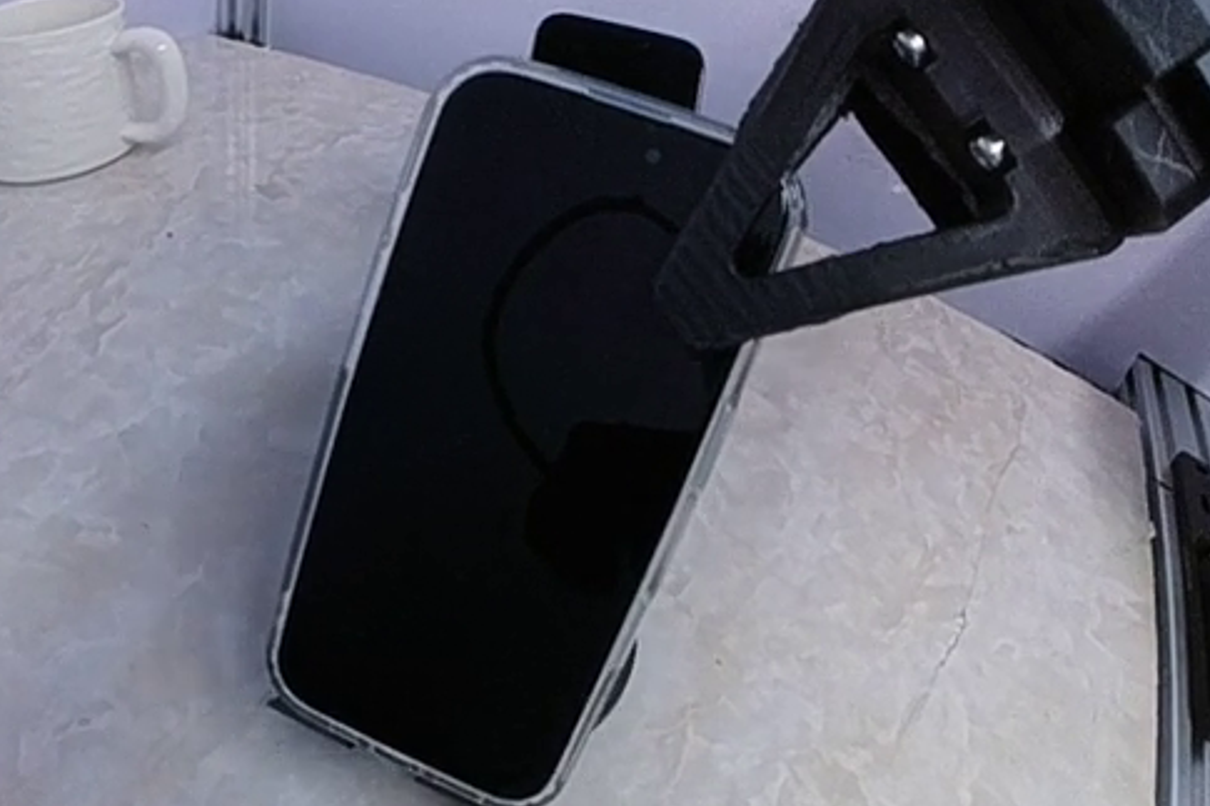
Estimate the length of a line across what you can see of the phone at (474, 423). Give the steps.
Physical span ≈ 7.9 cm
Edges: (341, 380), (692, 495)
Span in pixels = sqrt((692 - 341)^2 + (495 - 380)^2) = 369 px
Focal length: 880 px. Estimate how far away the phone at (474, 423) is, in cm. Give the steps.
Depth = focal length * physical span / span in pixels = 880 * 7.9 / 369 = 18.8 cm
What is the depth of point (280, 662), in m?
0.214
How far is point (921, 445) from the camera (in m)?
0.355
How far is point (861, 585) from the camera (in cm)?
29.4
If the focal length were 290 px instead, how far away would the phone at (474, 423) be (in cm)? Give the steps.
Depth = focal length * physical span / span in pixels = 290 * 7.9 / 369 = 6.2 cm
